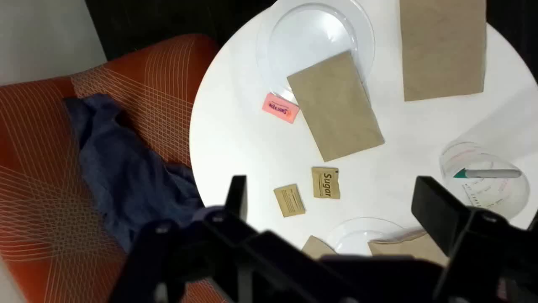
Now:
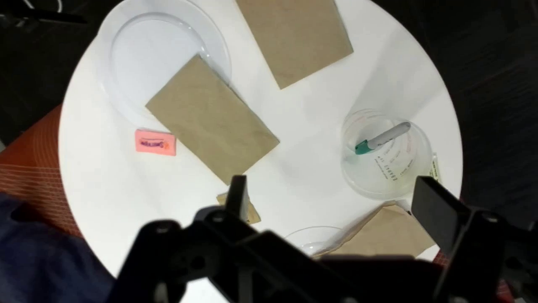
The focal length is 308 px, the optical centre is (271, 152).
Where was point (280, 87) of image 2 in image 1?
[406, 99]
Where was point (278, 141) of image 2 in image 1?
[383, 142]
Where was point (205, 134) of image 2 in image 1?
[325, 116]
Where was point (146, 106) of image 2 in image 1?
[287, 77]
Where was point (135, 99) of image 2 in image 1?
[280, 69]
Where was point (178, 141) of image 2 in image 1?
[300, 113]
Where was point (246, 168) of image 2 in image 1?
[346, 154]
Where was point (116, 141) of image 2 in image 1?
[249, 96]
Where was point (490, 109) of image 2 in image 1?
out of view
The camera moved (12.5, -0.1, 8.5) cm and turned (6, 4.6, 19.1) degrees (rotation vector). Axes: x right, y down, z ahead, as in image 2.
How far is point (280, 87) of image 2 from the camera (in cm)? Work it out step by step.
Match in image 1: (406, 99)
Lens distortion: small
Without the rotation = (406, 99) rotated by (-6, -4.6, -19.1) degrees = (358, 97)
Parallax in x = 358 - 280 = 78 px
Pixels from centre = 358 - 271 = 87 px
Depth = (focal length * move right - pixels from centre * move ahead) / parallax = (308 * 12.5 - 87 * 8.5) / 78 = (3850 - 739.5) / 78 = 3110.5 / 78 = 39.9 cm
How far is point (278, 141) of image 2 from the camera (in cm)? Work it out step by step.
Match in image 1: (383, 142)
Lens distortion: small
Without the rotation = (383, 142) rotated by (-6, -4.6, -19.1) degrees = (352, 142)
Parallax in x = 352 - 278 = 74 px
Pixels from centre = 352 - 271 = 81 px
Depth = (focal length * move right - pixels from centre * move ahead) / parallax = (308 * 12.5 - 81 * 8.5) / 74 = (3850 - 688.5) / 74 = 3161.5 / 74 = 42.7 cm
